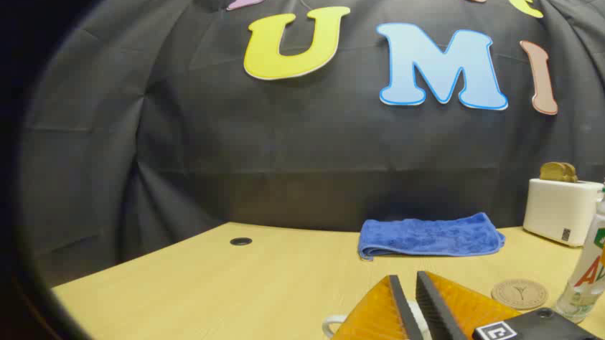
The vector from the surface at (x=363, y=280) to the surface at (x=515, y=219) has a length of 54.4 cm.
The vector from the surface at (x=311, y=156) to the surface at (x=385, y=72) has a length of 34.6 cm.
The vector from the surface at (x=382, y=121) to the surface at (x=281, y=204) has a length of 40.0 cm.
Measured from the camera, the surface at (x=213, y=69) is 70.7 cm away.
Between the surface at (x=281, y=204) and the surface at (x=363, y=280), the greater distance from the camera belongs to the surface at (x=281, y=204).
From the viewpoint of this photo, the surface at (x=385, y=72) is 57.4 cm away.
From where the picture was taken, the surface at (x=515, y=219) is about 45.2 cm away.
